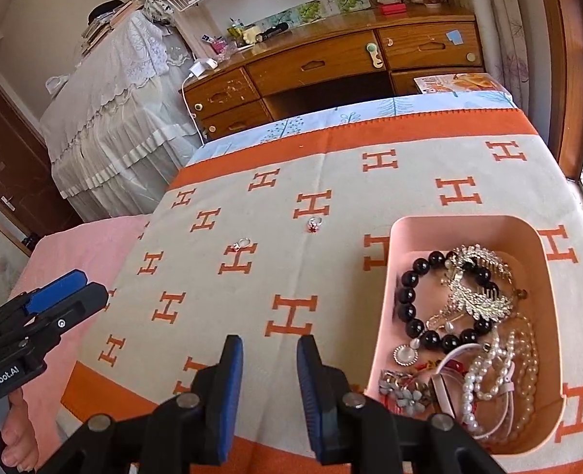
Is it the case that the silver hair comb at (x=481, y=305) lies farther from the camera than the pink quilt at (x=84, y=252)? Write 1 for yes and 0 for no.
0
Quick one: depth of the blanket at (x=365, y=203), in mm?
Seen from the camera, the blanket at (x=365, y=203) lies at a depth of 327 millimeters.
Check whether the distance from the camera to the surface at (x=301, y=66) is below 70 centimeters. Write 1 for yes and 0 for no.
0
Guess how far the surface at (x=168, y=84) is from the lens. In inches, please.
Seen from the camera, the surface at (x=168, y=84) lies at a depth of 46.6 inches.
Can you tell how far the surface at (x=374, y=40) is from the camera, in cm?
Measured from the camera, the surface at (x=374, y=40) is 77.7 centimeters away.
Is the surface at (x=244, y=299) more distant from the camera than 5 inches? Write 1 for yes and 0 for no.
1
